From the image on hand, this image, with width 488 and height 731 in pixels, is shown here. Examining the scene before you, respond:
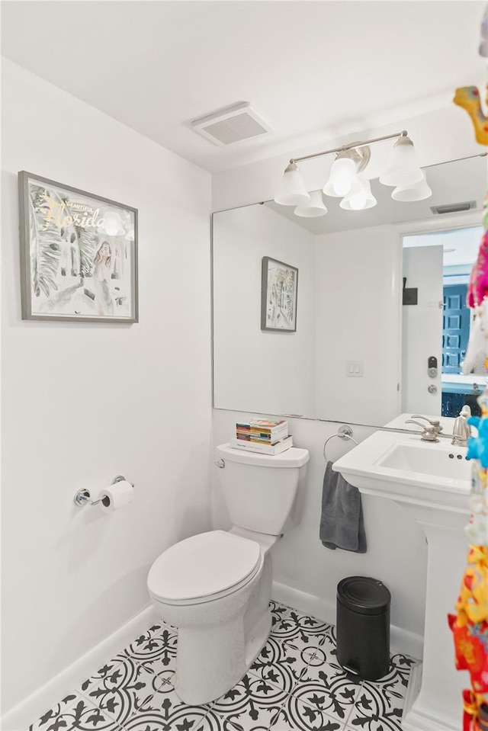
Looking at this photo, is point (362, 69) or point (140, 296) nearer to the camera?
point (362, 69)

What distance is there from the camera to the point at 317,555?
6.81ft

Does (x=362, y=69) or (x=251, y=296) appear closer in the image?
(x=362, y=69)

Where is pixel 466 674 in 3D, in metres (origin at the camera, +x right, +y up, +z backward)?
(0.73, -1.01, -1.39)

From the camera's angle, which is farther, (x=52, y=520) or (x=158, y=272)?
(x=158, y=272)

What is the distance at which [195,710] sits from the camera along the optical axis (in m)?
1.55

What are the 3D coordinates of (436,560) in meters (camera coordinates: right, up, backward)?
(0.65, -0.66, -1.44)

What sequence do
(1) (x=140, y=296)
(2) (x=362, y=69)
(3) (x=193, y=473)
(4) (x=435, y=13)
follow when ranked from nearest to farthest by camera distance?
(4) (x=435, y=13) → (2) (x=362, y=69) → (1) (x=140, y=296) → (3) (x=193, y=473)

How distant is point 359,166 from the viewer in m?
1.80

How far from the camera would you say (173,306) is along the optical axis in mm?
2119

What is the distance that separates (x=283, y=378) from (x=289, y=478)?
1.66 feet

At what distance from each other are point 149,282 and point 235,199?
69 cm

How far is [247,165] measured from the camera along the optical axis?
85.9 inches

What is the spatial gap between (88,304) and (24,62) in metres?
0.81

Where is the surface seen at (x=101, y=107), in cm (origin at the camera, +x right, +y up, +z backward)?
(-56, 102, -167)

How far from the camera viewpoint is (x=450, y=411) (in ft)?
5.70

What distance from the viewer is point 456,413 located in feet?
5.66

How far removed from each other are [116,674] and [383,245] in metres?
2.10

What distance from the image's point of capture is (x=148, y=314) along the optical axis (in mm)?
1970

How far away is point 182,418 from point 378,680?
1.39m

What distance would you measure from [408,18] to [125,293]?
52.6 inches

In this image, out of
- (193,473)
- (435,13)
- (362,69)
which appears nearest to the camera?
(435,13)

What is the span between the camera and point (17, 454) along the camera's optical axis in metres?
1.45
